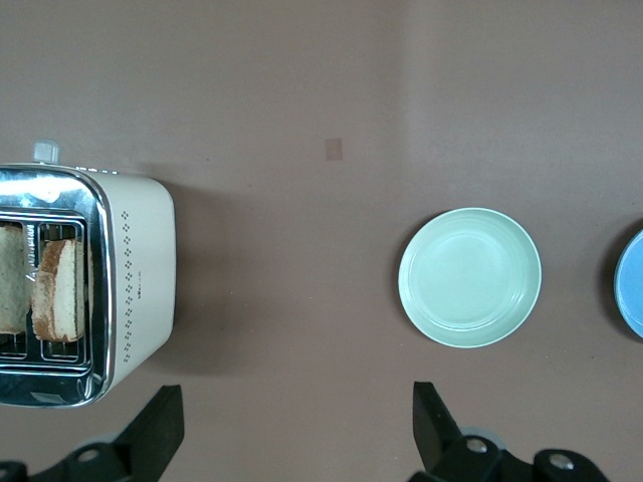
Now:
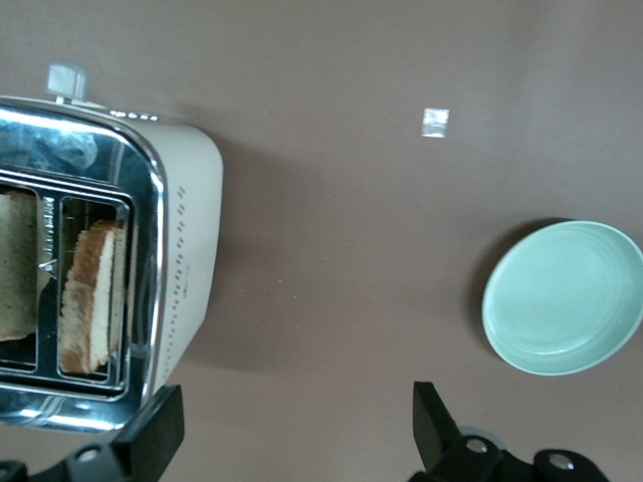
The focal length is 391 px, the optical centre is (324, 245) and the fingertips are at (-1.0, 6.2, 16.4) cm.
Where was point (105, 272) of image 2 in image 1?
[68, 270]
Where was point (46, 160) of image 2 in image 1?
[27, 199]
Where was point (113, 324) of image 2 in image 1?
[80, 315]
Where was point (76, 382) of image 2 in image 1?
[56, 363]
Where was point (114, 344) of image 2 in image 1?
[81, 331]
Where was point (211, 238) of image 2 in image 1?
[166, 257]
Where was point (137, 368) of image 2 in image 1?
[98, 348]
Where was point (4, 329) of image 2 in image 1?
[3, 325]
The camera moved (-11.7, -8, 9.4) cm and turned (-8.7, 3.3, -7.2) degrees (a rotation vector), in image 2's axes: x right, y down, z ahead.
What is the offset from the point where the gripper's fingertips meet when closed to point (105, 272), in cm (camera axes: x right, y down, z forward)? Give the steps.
In image 1: (68, 270)
Lens distortion: small
Corrected for the turn = (68, 270) rotated by (8.7, -3.3, 7.2) degrees = (35, 175)
Parallax in y = 175 - 272 = -97 px
Pixels from centre = 175 - 245 = -70 px
Depth = (focal length × move down - pixels from centre × move ahead) / parallax = (391 × (-8) - (-70) × 9.4) / (-97) = (-3128 - (-658)) / (-97) = -2470 / (-97) = 25.5 cm
Right of the camera = (x - centre x) × depth / focal length = (105 - 324) × 25.5 / 391 = -14.3 cm
Down from the camera = (y - centre y) × depth / focal length = (272 - 245) × 25.5 / 391 = 1.8 cm
From the fingertips = (right, down, depth) - fingertips = (-14.3, 1.8, 25.5) - (-1.0, 6.2, 16.4) = (-13.3, -4.4, 9.1) cm
Between the fingers? no
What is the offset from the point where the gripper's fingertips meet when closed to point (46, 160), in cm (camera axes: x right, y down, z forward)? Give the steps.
In image 1: (27, 199)
Lens distortion: small
Corrected for the turn = (27, 199) rotated by (8.7, -3.3, 7.2) degrees = (-10, 91)
Parallax in y = 91 - 160 = -69 px
Pixels from centre = 91 - 245 = -154 px
Depth = (focal length × move down - pixels from centre × move ahead) / parallax = (391 × (-8) - (-154) × 9.4) / (-69) = (-3128 - (-1447.6)) / (-69) = -1680.4 / (-69) = 24.4 cm
Right of the camera ≈ -17.6 cm
Down from the camera ≈ -5.4 cm
From the fingertips = (right, down, depth) - fingertips = (-17.6, -5.4, 24.4) - (-1.0, 6.2, 16.4) = (-16.6, -11.6, 8.0) cm
Between the fingers? no
